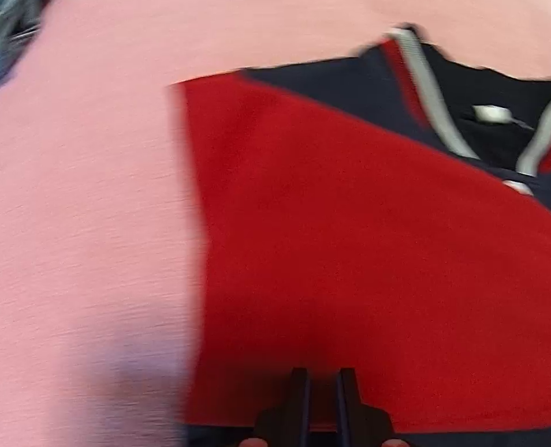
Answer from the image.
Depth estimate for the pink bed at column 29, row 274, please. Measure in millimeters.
143 mm, roughly.
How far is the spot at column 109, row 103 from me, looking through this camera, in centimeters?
Around 17.6 cm.
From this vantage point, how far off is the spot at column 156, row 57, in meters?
Around 0.189 m.
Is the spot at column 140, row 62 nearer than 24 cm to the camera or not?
yes
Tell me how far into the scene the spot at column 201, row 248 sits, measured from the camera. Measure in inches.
Roughly 5.5 in from the viewpoint.
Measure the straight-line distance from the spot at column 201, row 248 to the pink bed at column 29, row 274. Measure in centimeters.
Just about 9.2 cm.
